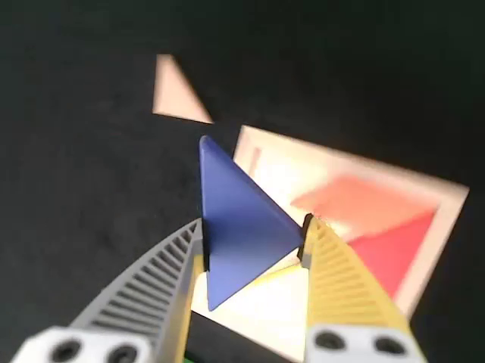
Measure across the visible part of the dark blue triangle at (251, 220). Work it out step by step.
Physical span ≈ 3.1 cm
Endpoints: (204, 223), (290, 218)
Span in pixels = √((290 − 204)² + (223 − 218)²) = 86 px
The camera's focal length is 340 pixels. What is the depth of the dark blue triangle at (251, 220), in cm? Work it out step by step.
Distance = focal length × physical span ÷ span in pixels = 340 × 3.1 ÷ 86 = 12.3 cm
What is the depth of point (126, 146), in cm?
21.7
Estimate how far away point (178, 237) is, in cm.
11.4
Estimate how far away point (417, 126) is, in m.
0.173
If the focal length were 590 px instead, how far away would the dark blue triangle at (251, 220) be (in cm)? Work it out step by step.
Distance = focal length × physical span ÷ span in pixels = 590 × 3.1 ÷ 86 = 21.3 cm
